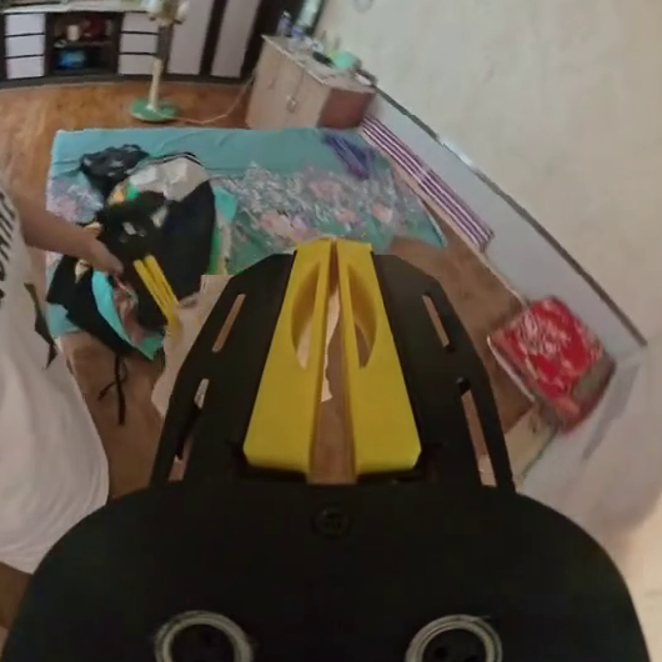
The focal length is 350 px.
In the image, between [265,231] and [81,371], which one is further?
[265,231]

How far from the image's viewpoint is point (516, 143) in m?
1.702

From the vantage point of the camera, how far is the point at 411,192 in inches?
88.80

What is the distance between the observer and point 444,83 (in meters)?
1.905

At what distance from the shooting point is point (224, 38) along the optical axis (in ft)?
10.191

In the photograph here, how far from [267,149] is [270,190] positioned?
0.486m

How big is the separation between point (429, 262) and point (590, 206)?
0.969 meters

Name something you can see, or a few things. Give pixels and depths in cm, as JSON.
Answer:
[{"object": "white pedestal fan", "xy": [169, 10], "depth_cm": 201.7}, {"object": "small wooden cabinet", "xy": [306, 91], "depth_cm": 238.8}, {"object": "floral turquoise bedspread", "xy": [286, 185], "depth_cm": 183.5}]

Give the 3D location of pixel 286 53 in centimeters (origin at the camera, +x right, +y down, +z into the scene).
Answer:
(-40.2, -240.0, 241.6)

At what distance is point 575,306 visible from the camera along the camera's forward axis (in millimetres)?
1739

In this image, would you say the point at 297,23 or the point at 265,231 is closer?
the point at 265,231

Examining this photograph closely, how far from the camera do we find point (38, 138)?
6.809ft

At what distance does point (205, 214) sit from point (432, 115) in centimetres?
183.1

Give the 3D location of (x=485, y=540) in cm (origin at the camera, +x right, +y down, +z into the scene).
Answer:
(2.4, 3.5, 5.0)

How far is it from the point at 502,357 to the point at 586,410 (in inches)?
18.76

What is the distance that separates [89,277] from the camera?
0.959 metres

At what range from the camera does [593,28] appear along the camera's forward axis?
1.030 metres

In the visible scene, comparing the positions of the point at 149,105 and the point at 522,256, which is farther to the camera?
the point at 149,105
